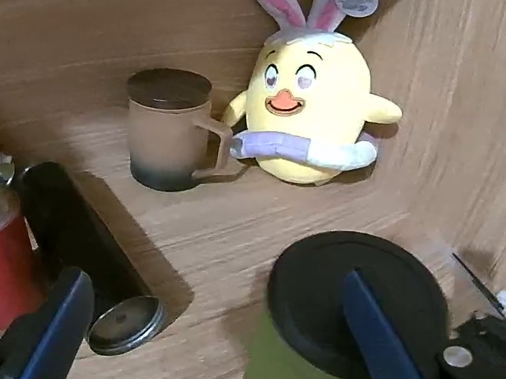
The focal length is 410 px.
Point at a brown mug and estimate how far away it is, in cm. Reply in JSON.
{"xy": [171, 122], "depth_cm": 40.8}
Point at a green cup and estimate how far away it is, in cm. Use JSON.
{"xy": [305, 376], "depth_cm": 11.0}
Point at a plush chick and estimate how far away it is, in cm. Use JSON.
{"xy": [309, 101], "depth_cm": 42.5}
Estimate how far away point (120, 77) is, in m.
0.454
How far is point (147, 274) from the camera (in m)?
0.360
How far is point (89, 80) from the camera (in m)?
0.435
